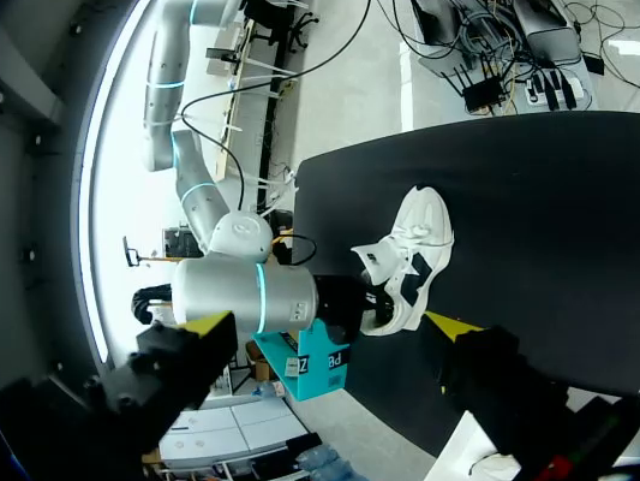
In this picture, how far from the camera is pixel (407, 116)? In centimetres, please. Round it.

137 cm

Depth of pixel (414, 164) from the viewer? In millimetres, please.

467 mm

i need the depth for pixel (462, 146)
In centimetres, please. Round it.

37 cm

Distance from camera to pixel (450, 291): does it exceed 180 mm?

Yes

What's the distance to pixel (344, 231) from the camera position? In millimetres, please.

679 mm

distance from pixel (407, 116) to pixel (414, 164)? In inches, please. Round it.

45 in

